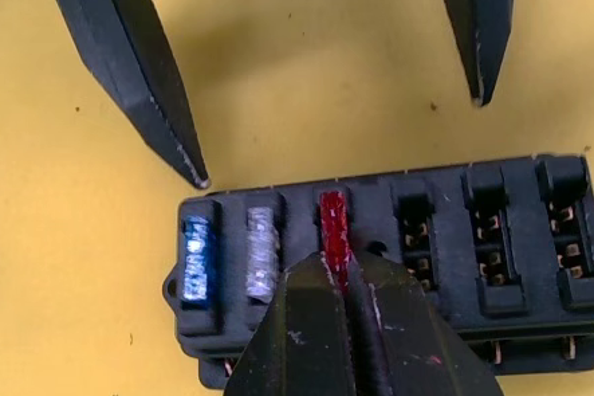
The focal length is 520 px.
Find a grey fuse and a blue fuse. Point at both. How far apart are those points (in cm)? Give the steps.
Grey fuse: pixel (262, 238), depth ~ 11.8 cm
Blue fuse: pixel (200, 273), depth ~ 11.7 cm
Gap across the image ~ 1.6 cm
Depth gap = 11.8 - 11.7 = 0.1 cm
Total distance = sqrt(gap across the image**2 + depth gap**2) = sqrt(1.6**2 + 0.1**2) = 1.6 cm
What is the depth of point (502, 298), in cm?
10.9
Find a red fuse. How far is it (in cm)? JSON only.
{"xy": [334, 212], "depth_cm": 10.9}
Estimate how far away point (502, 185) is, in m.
0.114
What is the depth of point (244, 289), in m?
0.119
